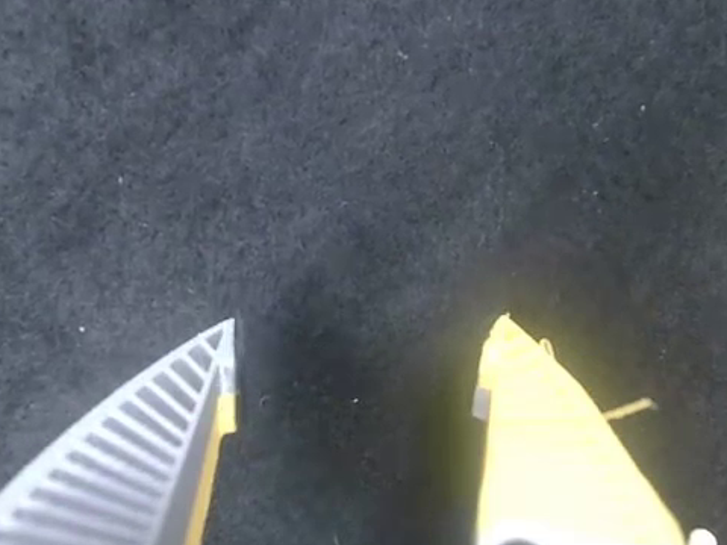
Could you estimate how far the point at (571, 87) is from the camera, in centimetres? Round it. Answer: 14 centimetres.
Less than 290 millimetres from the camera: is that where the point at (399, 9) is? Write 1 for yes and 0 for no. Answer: 1
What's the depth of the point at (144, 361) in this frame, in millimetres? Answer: 136 millimetres.
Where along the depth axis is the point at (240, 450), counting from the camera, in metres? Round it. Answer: 0.14 metres.
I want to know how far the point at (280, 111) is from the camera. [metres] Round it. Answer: 0.13 metres.
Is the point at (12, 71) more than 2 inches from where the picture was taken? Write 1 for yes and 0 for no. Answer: 1
